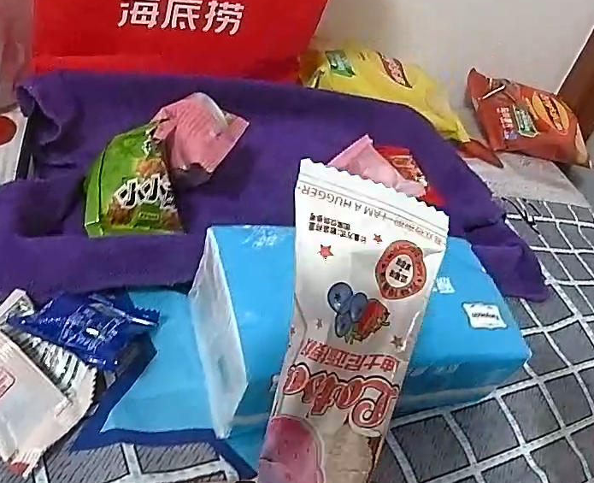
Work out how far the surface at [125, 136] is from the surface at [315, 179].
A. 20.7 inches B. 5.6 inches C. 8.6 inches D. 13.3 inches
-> C. 8.6 inches
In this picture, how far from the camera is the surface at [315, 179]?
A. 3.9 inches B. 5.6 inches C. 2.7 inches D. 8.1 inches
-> A. 3.9 inches
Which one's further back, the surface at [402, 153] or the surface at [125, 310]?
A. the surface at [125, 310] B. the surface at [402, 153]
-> B. the surface at [402, 153]
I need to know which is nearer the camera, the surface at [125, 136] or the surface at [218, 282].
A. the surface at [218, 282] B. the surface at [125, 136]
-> A. the surface at [218, 282]
